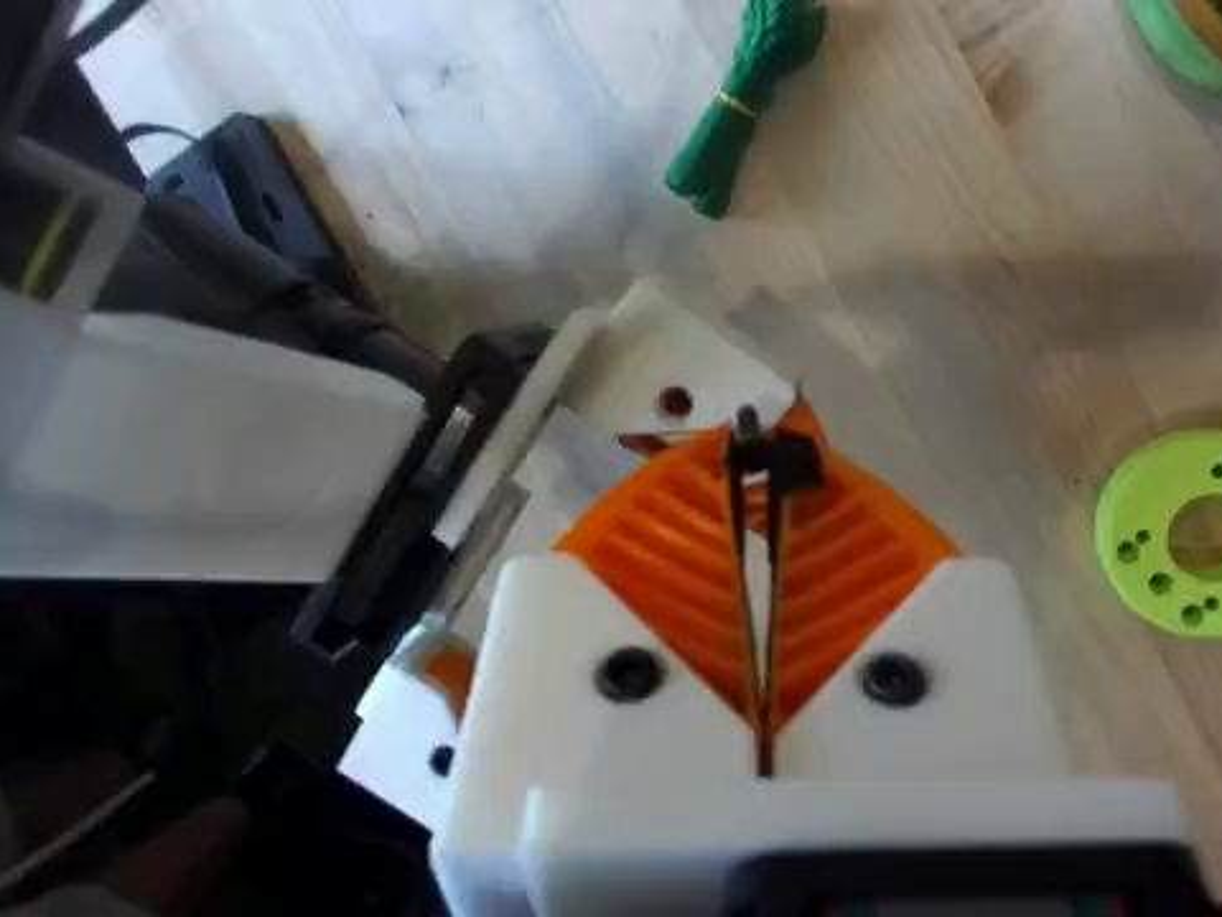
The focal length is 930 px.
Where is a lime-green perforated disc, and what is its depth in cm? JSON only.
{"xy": [1215, 602], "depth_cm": 39.4}
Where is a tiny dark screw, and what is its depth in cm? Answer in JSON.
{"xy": [632, 671], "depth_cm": 13.0}
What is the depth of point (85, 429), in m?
0.183
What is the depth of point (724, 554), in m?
0.156
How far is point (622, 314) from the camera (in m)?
0.250
